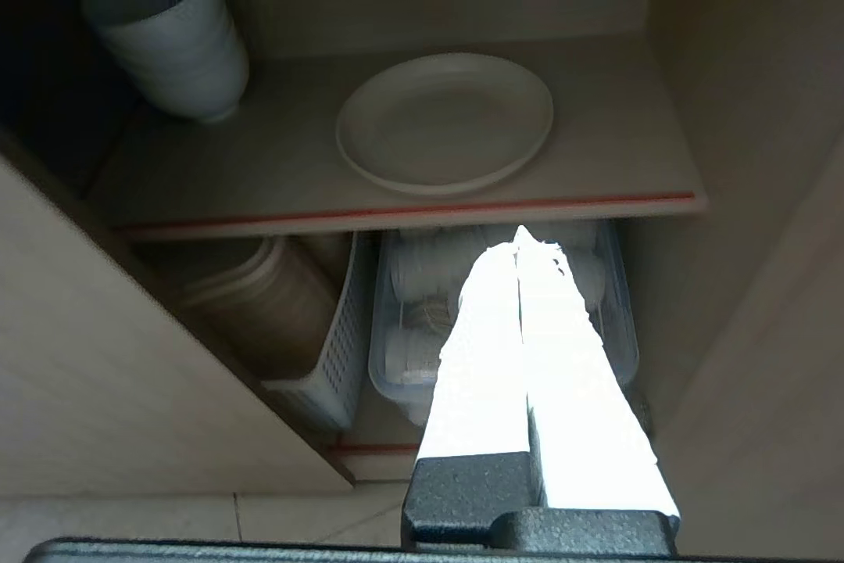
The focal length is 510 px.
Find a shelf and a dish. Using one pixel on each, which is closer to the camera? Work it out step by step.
Shelf: at (410, 209), depth: about 42.9 cm
Dish: at (445, 121), depth: about 49.4 cm
Comparison: 42.9 < 49.4
Closer: shelf
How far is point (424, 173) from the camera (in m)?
0.45
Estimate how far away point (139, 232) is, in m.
0.45
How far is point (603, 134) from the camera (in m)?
0.47
